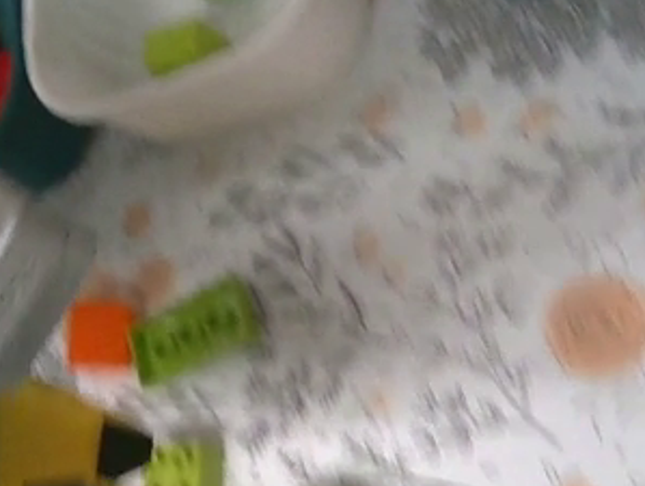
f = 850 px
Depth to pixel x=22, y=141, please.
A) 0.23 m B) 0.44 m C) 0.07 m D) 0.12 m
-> B
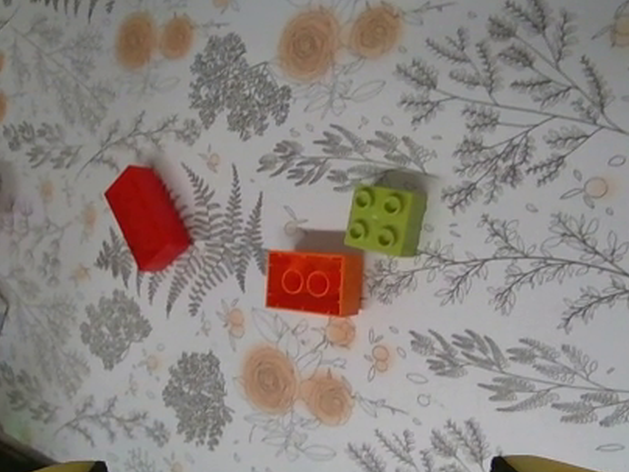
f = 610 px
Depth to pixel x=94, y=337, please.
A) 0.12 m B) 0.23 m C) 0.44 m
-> C
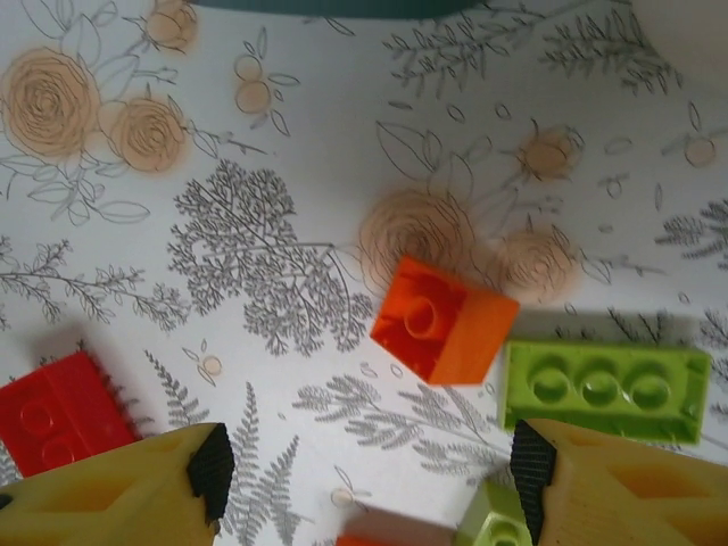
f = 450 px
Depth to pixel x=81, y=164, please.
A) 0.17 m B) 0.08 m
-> A
